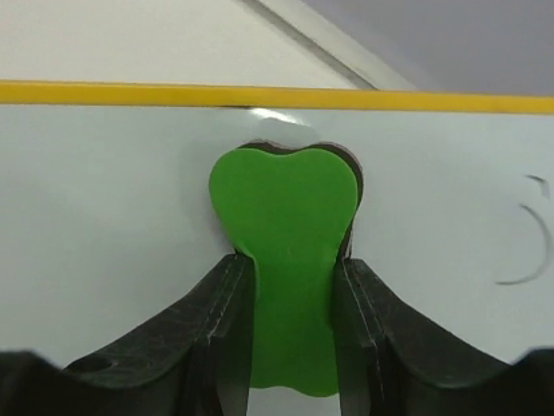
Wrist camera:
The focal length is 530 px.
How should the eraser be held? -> Gently, by its narrow middle.
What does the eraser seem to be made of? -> It looks like soft foam with a dark layer underneath.
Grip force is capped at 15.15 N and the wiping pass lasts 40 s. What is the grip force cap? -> The grip force cap is 15.15 N.
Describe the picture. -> Two black gripper fingers hold a green, bone-shaped eraser on a white board with a yellow edge and a few faint dark marks.
Out of the green eraser at pixel x=284, y=216 and the spot at pixel x=406, y=258, which one is the farther away? -> The spot at pixel x=406, y=258
